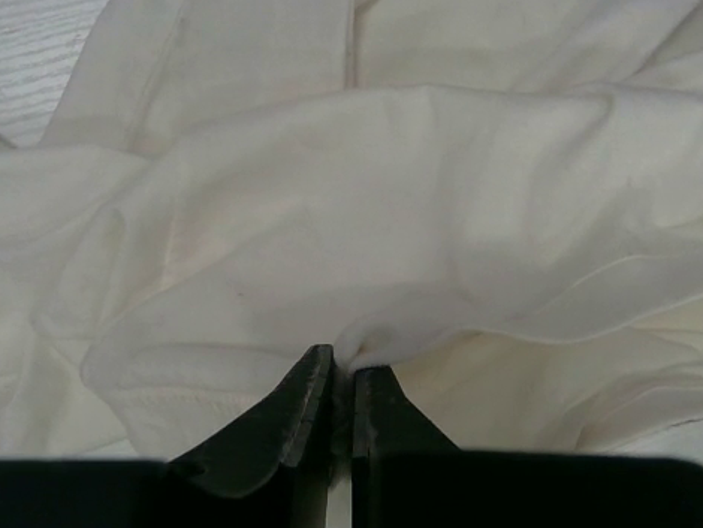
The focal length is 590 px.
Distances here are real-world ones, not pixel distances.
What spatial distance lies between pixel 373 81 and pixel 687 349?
170 mm

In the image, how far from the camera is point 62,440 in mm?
268

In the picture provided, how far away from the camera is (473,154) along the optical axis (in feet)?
0.720

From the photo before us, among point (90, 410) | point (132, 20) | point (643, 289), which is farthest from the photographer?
point (90, 410)

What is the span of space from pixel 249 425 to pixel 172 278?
162 millimetres

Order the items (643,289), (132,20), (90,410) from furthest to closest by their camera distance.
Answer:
(90,410), (132,20), (643,289)

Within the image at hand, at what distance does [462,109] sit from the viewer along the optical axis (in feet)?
0.723

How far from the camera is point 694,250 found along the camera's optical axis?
0.218m

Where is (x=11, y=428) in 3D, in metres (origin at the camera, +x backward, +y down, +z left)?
(-0.255, 0.073, 0.150)

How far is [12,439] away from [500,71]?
10.54 inches

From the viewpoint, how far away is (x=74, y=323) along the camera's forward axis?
0.792 ft

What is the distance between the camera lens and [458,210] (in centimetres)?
22.0

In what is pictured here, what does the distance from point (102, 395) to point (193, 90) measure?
128 millimetres

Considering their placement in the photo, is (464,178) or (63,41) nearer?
(464,178)

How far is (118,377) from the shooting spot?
0.229 m

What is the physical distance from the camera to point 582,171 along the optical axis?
0.215 meters

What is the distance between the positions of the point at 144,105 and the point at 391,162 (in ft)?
0.340

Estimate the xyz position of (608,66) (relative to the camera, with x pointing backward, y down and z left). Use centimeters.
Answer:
(-24.4, -8.2, -10.7)

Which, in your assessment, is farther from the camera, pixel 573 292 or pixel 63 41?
pixel 63 41

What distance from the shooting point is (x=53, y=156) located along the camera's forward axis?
238 mm

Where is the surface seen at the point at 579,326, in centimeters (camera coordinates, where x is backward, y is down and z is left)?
(-21.4, 2.3, -8.5)

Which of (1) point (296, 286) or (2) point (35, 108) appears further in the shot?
(2) point (35, 108)

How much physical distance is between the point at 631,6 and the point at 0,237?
280mm
